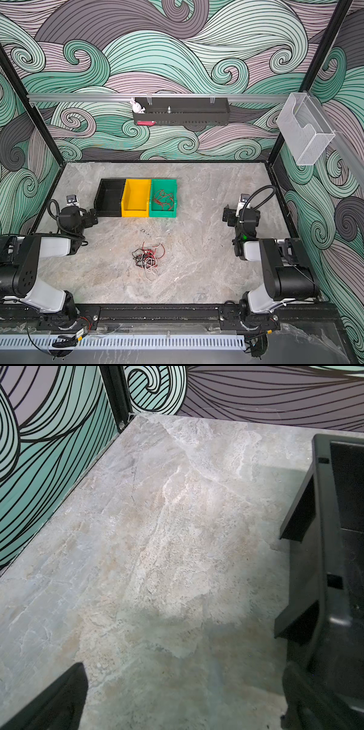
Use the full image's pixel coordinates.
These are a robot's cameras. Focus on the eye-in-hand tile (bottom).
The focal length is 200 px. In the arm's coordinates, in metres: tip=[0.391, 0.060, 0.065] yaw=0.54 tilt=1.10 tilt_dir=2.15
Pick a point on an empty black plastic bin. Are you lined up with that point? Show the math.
Empty black plastic bin: at (323, 523)
Spot straight below the gripper: (188, 686)
Offset right in the image ≈ 0.079 m
Offset up in the image ≈ 0.064 m
Image right, in the arm's axes = (cos(yaw), sin(yaw)) = (cos(0.54), sin(0.54)) = (0.858, 0.514)
Image up, in the arm's axes = (-sin(yaw), cos(yaw)) = (-0.514, 0.858)
Move = offset right * image right + offset up * image up = 0.079 * (0.858, 0.514) + 0.064 * (-0.514, 0.858) = (0.035, 0.096) m
New position = tip + move = (0.391, 0.060) + (0.035, 0.096) = (0.426, 0.156) m
Length of the move = sqrt(0.035^2 + 0.096^2) = 0.102 m
Lined up (within 0.02 m)? 0.102 >= 0.02, so no
